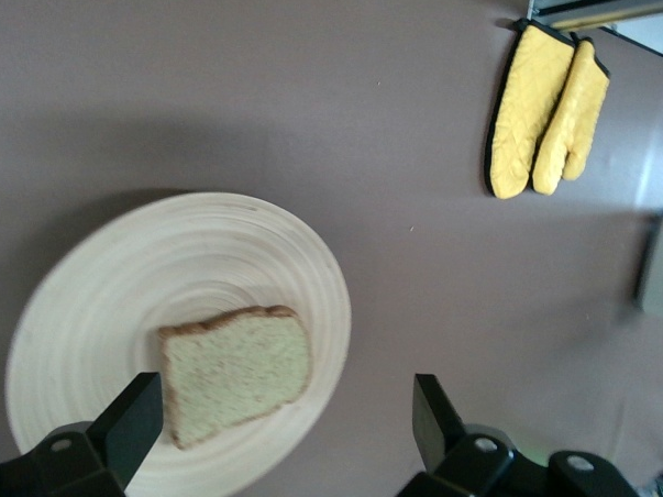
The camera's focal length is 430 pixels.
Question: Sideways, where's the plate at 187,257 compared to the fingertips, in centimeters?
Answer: From here, 10.0 cm left.

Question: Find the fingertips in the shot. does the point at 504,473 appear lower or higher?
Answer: In the shot, the point at 504,473 appears lower than the fingertips.

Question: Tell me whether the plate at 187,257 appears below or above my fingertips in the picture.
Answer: In the picture, the plate at 187,257 is above the fingertips.

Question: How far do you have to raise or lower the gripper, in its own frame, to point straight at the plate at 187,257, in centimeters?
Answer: Go 2.7 cm up.

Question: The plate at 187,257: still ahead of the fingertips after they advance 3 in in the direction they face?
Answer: yes

